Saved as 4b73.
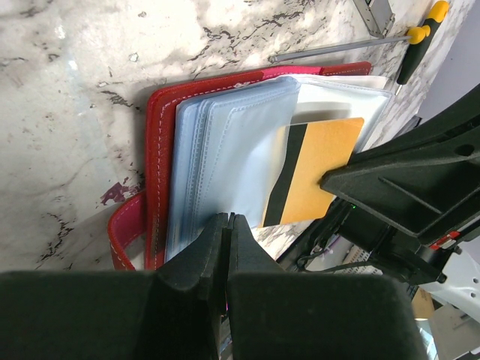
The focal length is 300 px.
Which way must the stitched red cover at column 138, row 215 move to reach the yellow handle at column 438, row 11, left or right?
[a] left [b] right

[b]

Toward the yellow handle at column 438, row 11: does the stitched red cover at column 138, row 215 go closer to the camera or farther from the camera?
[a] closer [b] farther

[b]

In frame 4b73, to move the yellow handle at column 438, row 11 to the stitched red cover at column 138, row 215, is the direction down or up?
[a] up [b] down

[b]

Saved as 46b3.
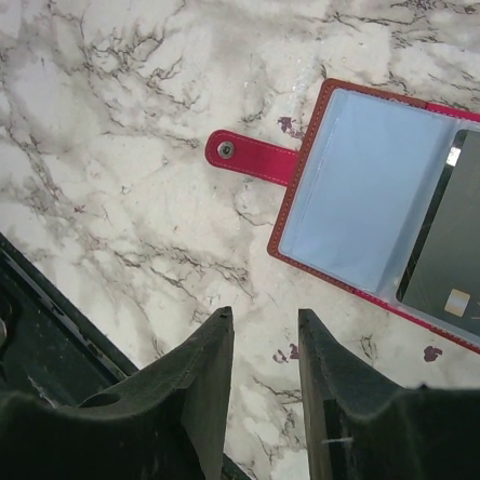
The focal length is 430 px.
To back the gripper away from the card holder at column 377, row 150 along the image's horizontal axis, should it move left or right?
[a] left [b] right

[a]

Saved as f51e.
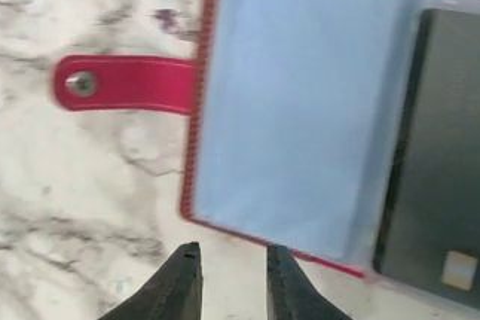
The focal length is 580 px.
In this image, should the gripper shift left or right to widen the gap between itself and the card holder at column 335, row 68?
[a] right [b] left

[b]

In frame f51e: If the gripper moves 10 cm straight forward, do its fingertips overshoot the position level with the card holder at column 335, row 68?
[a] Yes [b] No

[a]

